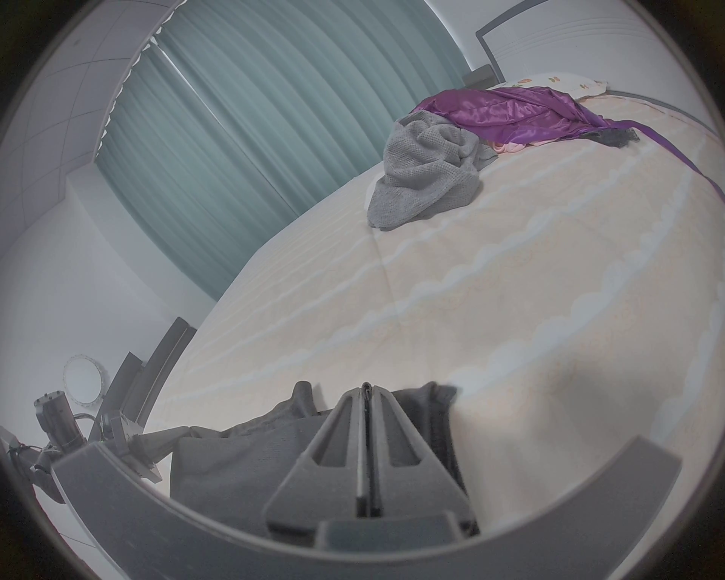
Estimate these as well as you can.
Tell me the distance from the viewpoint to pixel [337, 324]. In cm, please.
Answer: 18.7 cm
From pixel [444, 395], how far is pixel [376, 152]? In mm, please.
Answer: 1515 mm
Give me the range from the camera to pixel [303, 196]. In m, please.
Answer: 1.405 m
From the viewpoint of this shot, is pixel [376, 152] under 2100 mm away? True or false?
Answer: True
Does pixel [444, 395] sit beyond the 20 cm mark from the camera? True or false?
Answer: False
